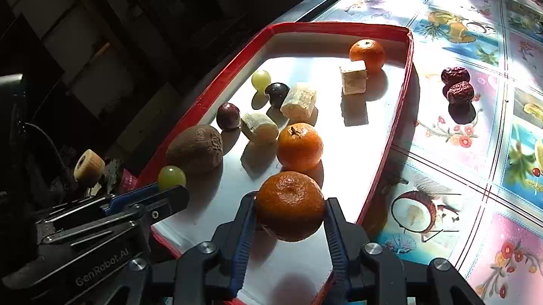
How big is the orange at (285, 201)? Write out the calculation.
Real span ≈ 3.5 cm
Endpoints: (262, 184), (319, 226)
Span in the image = √((319 − 262)² + (226 − 184)²) = 71 px
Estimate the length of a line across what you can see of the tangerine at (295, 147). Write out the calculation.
Real span ≈ 3.3 cm
Endpoints: (277, 147), (323, 147)
Span in the image = 323 − 277 = 46 px
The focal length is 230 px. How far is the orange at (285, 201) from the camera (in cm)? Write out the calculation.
Distance = focal length × real span / span in the image = 230 × 3.5 / 71 = 11.3 cm
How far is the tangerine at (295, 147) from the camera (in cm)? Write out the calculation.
Distance = focal length × real span / span in the image = 230 × 3.3 / 46 = 16.5 cm
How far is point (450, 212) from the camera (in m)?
0.130
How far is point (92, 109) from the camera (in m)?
1.365
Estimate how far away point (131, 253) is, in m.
0.081
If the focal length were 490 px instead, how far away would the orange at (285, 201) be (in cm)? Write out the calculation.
Distance = focal length × real span / span in the image = 490 × 3.5 / 71 = 24.2 cm
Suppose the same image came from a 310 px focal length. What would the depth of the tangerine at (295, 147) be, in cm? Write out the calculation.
Distance = focal length × real span / span in the image = 310 × 3.3 / 46 = 22.2 cm
